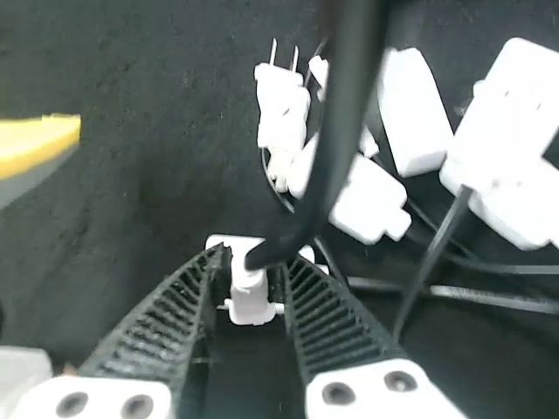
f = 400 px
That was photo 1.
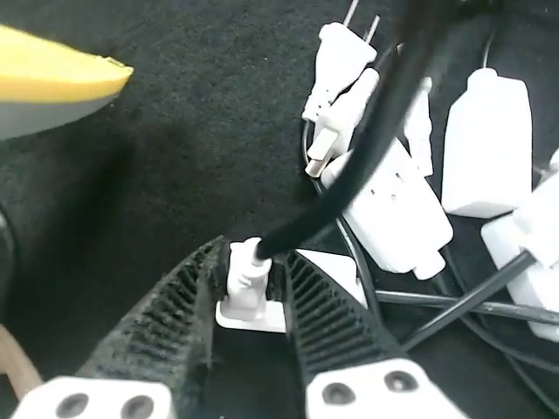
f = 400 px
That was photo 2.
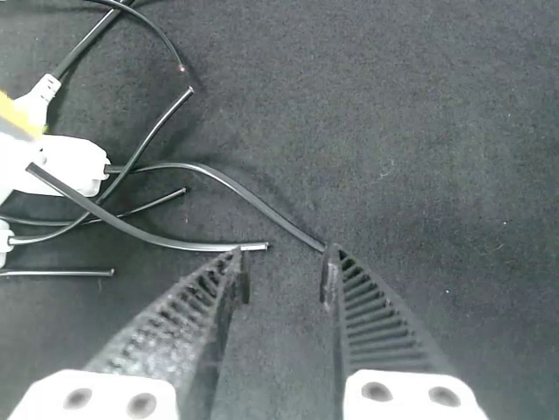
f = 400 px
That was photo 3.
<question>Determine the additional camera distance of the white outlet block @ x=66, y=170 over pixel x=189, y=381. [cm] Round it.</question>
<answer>approximately 13 centimeters</answer>
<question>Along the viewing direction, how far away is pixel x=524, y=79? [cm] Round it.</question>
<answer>approximately 20 centimeters</answer>
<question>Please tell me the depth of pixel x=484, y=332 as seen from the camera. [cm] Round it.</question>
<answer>approximately 18 centimeters</answer>
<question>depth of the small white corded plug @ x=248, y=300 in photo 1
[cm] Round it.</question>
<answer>approximately 13 centimeters</answer>
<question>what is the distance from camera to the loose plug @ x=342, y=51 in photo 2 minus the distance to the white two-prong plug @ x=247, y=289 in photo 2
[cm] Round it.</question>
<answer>approximately 4 centimeters</answer>
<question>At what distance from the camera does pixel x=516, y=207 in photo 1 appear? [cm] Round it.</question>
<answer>approximately 17 centimeters</answer>
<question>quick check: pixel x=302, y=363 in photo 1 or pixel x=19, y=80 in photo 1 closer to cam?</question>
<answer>pixel x=302, y=363 in photo 1</answer>
